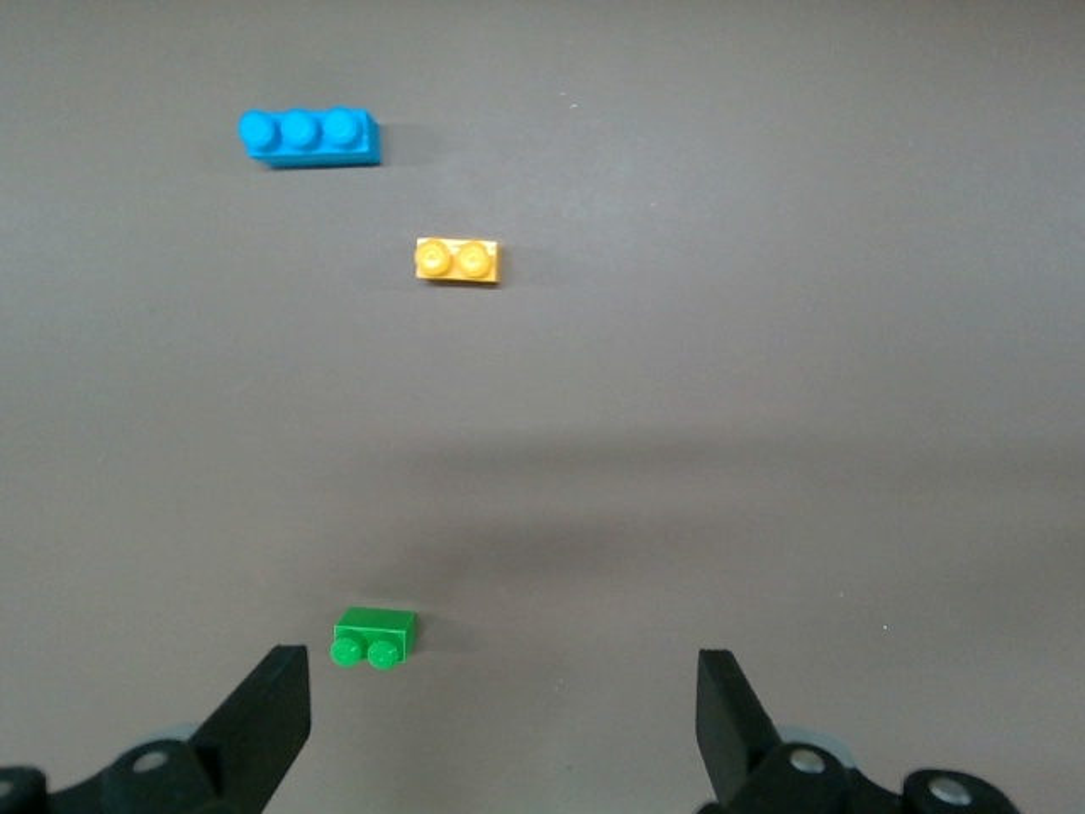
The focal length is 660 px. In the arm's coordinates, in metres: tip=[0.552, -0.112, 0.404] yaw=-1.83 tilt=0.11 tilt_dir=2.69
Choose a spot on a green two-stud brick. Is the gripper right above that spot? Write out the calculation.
Green two-stud brick: pixel (375, 635)
Spot straight below the gripper: (545, 395)
Gap right in the image: about -0.149 m
Gap up in the image: about -0.200 m
Image right, in the arm's axes = (cos(yaw), sin(yaw)) = (cos(-1.83), sin(-1.83)) = (-0.256, -0.967)
Image up, in the arm's axes = (-sin(yaw), cos(yaw)) = (0.967, -0.256)
Move = gap right * image right + gap up * image up = -0.149 * (-0.256, -0.967) + (-0.200) * (0.967, -0.256) = (-0.155, 0.195) m
Goal = tip + move = (0.552, -0.112) + (-0.155, 0.195) = (0.397, 0.083) m
Distance to move = sqrt((-0.155)^2 + 0.195^2) = 0.249 m
Lined up (within 0.02 m)? 0.249 >= 0.02, so no
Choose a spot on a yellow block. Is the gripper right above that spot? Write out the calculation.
Yellow block: pixel (443, 258)
Spot straight below the gripper: (545, 395)
Gap right in the image: about -0.075 m
Gap up in the image: about 0.114 m
Image right, in the arm's axes = (cos(yaw), sin(yaw)) = (cos(-1.83), sin(-1.83)) = (-0.256, -0.967)
Image up, in the arm's axes = (-sin(yaw), cos(yaw)) = (0.967, -0.256)
Move = gap right * image right + gap up * image up = -0.075 * (-0.256, -0.967) + 0.114 * (0.967, -0.256) = (0.129, 0.043) m
Goal = tip + move = (0.552, -0.112) + (0.129, 0.043) = (0.681, -0.069) m
Distance to move = sqrt(0.129^2 + 0.043^2) = 0.136 m
Lined up (within 0.02 m)? 0.136 >= 0.02, so no
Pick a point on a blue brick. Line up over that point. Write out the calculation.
Blue brick: pixel (341, 136)
Spot straight below the gripper: (545, 395)
Gap right in the image: about -0.146 m
Gap up in the image: about 0.203 m
Image right, in the arm's axes = (cos(yaw), sin(yaw)) = (cos(-1.83), sin(-1.83)) = (-0.256, -0.967)
Image up, in the arm's axes = (-sin(yaw), cos(yaw)) = (0.967, -0.256)
Move = gap right * image right + gap up * image up = -0.146 * (-0.256, -0.967) + 0.203 * (0.967, -0.256) = (0.234, 0.089) m
Goal = tip + move = (0.552, -0.112) + (0.234, 0.089) = (0.786, -0.023) m
Distance to move = sqrt(0.234^2 + 0.089^2) = 0.250 m
Lined up to begin with (within 0.02 m)? 0.250 >= 0.02, so no
